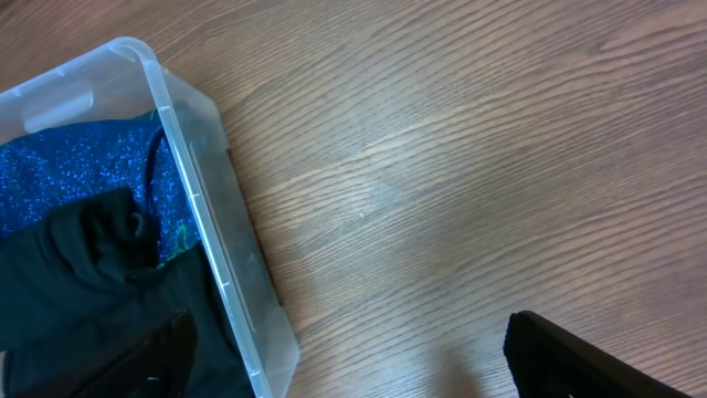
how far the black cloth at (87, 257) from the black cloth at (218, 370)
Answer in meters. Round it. 0.16 m.
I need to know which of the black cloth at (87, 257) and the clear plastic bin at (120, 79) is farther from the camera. The clear plastic bin.
